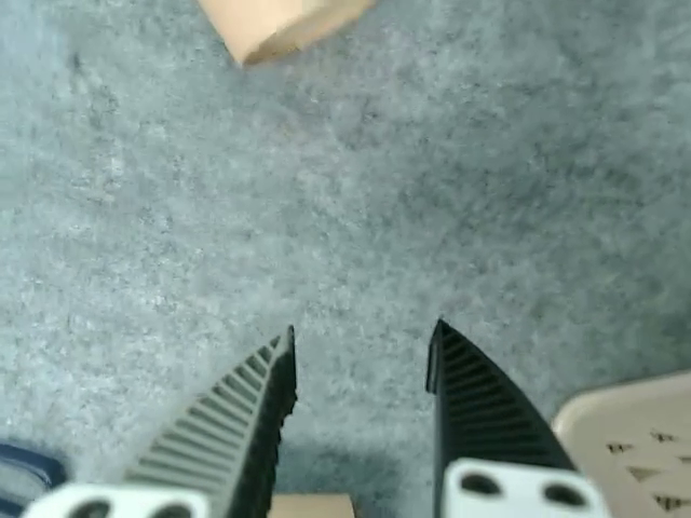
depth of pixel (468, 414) 9.3 centimeters, roughly.
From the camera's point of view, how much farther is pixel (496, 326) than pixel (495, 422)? It's 13.1 centimeters farther away.
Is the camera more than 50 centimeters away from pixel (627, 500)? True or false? false
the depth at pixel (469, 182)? It's 20.3 centimeters away.
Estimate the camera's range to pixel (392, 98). It's roughly 19.5 centimeters from the lens.
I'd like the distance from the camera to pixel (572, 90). Depth: 19.4 centimeters.
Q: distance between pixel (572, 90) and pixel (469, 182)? Around 5.2 centimeters.
